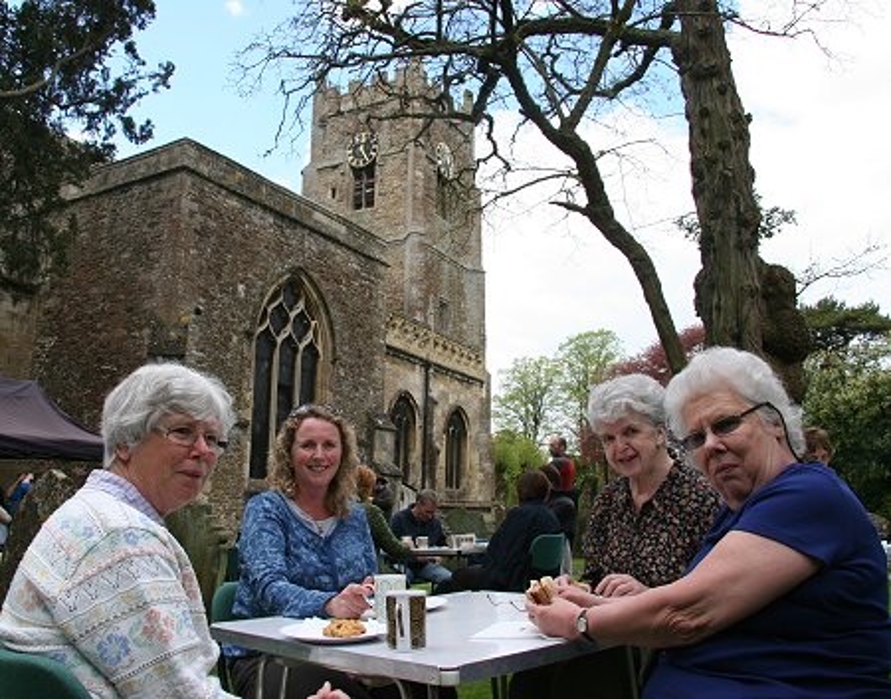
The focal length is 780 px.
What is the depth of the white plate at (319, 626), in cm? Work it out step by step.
Opposite edges: (280, 630), (385, 633)
True size ≈ 31.6 cm
Apparent size = √((385 - 280)² + (633 - 630)²) = 105 px
Distance from the camera = focal length × true size / apparent size = 780 × 31.6 / 105 = 234.7 cm
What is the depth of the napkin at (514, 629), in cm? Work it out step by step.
Opposite edges: (473, 637), (546, 636)
True size ≈ 23.0 cm
Apparent size = √((546 - 473)² + (637 - 636)²) = 73 px
Distance from the camera = focal length × true size / apparent size = 780 × 23.0 / 73 = 245.8 cm
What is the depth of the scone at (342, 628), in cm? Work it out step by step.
Opposite edges: (323, 629), (366, 629)
True size ≈ 12.8 cm
Apparent size = 366 - 323 = 43 px
Distance from the camera = focal length × true size / apparent size = 780 × 12.8 / 43 = 232.2 cm
